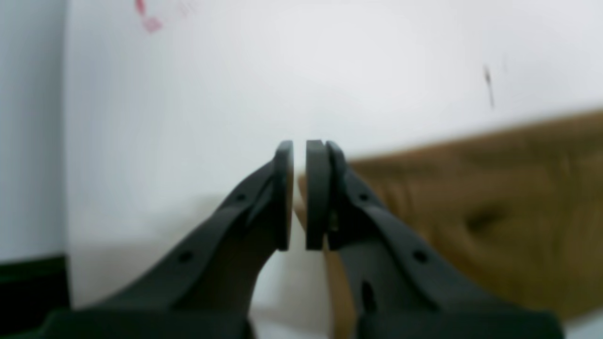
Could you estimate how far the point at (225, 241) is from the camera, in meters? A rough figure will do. Around 0.07m.
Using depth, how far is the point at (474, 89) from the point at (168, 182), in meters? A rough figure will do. Around 0.26m.
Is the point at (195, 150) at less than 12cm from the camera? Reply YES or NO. NO.
